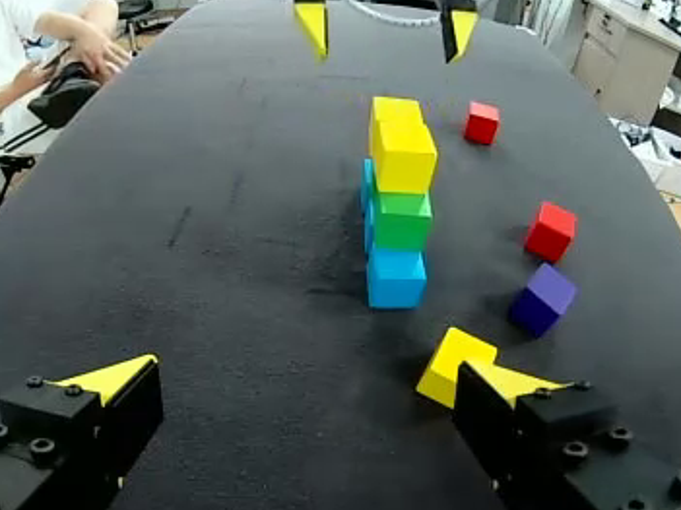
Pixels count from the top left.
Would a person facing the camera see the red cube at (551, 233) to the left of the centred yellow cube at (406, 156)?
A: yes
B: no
A

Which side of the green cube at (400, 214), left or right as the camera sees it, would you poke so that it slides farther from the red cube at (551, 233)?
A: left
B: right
B

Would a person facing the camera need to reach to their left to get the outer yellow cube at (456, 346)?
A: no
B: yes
B

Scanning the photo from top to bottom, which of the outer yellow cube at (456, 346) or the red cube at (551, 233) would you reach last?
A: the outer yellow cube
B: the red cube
A

